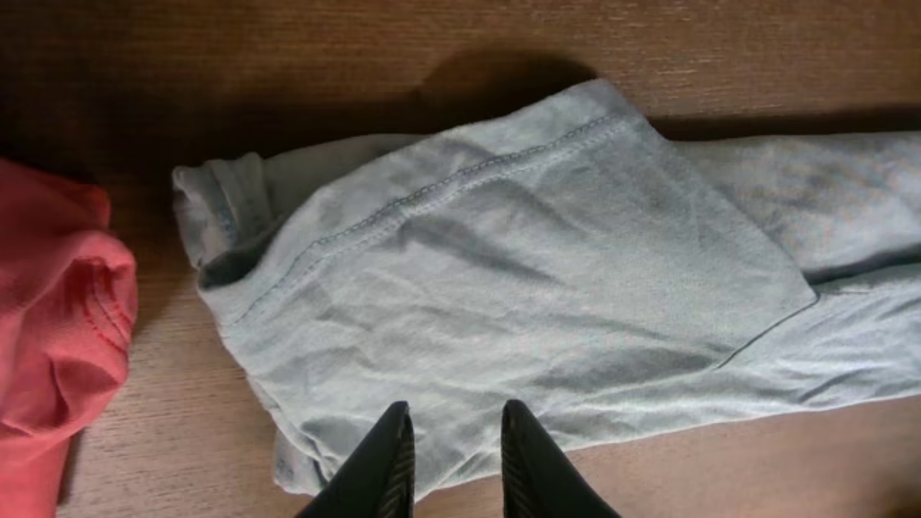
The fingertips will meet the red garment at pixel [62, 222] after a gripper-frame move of 9.5 centimeters to the left, 3.2 centimeters up and 3.2 centimeters forward.
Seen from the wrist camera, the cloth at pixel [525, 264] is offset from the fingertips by 2.6 centimeters to the right.
